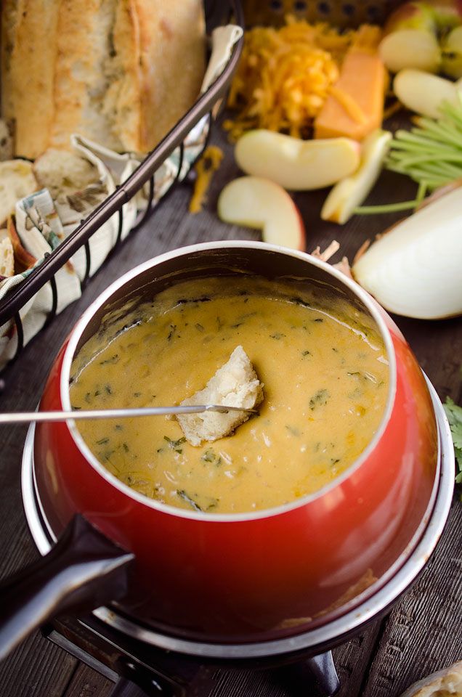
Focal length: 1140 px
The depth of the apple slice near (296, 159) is 670 mm.
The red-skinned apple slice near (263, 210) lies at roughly 667 mm from the camera.
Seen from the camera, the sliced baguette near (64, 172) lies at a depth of 631 mm.
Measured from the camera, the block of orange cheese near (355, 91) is 689 mm away.
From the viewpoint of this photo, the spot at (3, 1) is 659 mm away.
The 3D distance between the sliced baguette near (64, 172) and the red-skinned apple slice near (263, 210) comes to 118 mm.
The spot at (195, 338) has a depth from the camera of 523 mm.
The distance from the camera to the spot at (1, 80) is 672 mm.
